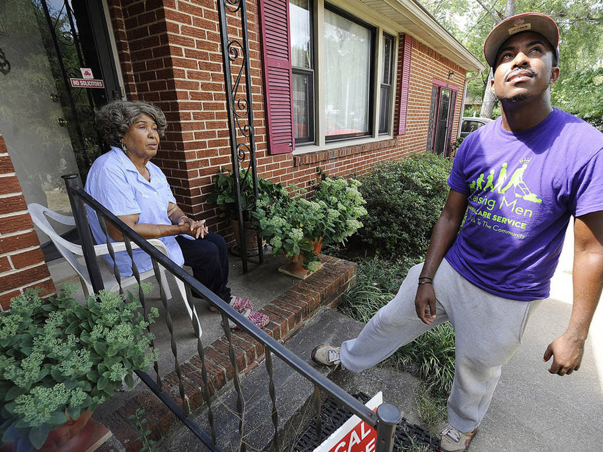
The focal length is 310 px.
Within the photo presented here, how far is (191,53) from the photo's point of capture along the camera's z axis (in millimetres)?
2416

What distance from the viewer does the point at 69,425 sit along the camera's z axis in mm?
1019

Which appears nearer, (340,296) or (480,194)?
(480,194)

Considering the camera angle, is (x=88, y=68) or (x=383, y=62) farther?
(x=383, y=62)

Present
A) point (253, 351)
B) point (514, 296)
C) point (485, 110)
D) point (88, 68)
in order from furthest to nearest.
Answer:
point (485, 110), point (88, 68), point (253, 351), point (514, 296)

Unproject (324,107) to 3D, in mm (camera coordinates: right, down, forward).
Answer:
(294, -1523, 3942)

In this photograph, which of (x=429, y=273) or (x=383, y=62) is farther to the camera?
(x=383, y=62)

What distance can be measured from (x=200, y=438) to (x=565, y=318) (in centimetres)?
312

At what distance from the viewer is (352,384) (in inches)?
78.2

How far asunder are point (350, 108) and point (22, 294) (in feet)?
14.7

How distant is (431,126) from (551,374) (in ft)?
21.8

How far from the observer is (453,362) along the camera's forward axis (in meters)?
2.05

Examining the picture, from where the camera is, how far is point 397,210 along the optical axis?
357cm

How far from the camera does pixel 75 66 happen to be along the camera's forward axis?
7.64ft

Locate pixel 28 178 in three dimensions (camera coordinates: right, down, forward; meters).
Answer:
(-2.02, -0.35, 2.34)

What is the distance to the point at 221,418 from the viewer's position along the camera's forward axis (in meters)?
1.54

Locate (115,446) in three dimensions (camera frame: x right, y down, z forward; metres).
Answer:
(-0.73, 0.86, 1.22)

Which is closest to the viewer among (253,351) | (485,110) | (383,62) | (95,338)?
(95,338)

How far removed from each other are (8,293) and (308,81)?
3.51 metres

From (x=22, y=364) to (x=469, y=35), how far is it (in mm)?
21638

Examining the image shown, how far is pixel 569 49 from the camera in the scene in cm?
1368

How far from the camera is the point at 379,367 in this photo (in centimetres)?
212

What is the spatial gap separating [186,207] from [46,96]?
124 centimetres
